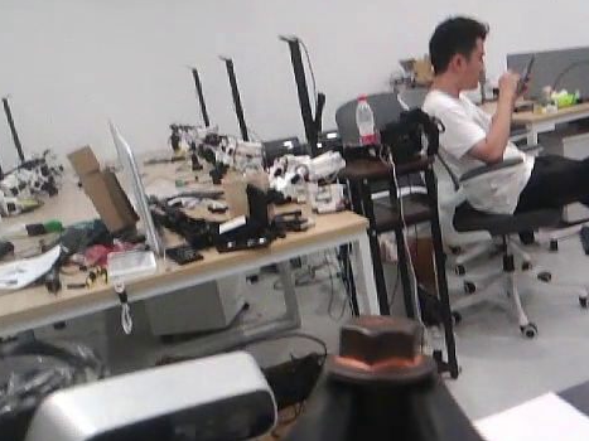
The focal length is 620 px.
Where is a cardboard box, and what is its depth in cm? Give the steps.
Pixel: (101, 185)
Opposite edges: (80, 149), (124, 227)
Size in pixels = sqrt((124 - 80)^2 + (227 - 149)^2) = 90 px
True size: about 28.5 cm
Depth = focal length * true size / size in pixels = 620 * 28.5 / 90 = 196.3 cm
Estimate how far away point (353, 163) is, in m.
2.141
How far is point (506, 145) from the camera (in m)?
2.402
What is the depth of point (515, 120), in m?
3.452
